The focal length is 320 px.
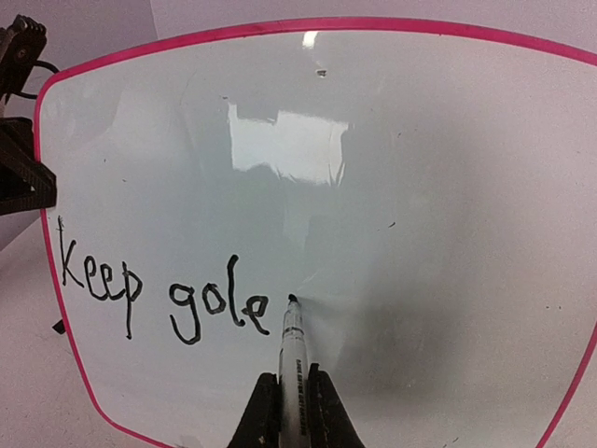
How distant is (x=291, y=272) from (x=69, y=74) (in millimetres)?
172

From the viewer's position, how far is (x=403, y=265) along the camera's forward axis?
13.0 centimetres

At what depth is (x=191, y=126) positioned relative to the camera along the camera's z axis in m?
0.136

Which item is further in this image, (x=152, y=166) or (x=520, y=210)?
(x=152, y=166)

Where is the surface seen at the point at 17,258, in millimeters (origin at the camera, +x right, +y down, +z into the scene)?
(-498, 59, 436)

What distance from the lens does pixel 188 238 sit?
0.491ft

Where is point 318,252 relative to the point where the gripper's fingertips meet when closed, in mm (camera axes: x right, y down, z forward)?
(9, -40, 43)

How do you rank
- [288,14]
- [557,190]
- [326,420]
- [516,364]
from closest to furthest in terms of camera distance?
[326,420], [557,190], [516,364], [288,14]

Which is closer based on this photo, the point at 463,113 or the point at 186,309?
the point at 463,113

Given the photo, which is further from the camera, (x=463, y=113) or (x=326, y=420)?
(x=463, y=113)

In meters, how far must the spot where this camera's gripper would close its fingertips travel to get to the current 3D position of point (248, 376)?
0.079

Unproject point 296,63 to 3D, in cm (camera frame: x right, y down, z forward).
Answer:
(0.2, -6.6, 12.0)

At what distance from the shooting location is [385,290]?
13.4 centimetres

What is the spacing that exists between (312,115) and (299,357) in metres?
0.091

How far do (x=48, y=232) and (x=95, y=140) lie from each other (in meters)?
0.081

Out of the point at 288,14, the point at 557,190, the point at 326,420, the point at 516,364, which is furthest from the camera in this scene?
the point at 288,14

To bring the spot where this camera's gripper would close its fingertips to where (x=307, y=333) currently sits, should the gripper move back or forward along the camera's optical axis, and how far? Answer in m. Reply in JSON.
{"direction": "forward", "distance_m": 0.053}

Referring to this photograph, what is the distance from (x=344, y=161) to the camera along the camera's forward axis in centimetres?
12.6

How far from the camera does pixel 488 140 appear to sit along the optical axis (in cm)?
11.0

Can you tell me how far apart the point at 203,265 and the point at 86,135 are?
10.1 cm

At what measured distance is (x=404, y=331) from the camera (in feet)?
0.447

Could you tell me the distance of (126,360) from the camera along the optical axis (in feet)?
0.603

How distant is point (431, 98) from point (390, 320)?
0.317 ft

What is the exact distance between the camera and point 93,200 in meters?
0.159

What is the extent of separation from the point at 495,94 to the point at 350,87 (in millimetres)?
61

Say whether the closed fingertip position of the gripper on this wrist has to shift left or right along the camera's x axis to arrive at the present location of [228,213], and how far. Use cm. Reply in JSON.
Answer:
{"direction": "left", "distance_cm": 3.1}

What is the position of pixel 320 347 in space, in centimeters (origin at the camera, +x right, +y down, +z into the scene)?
(1.4, 5.9, 14.7)
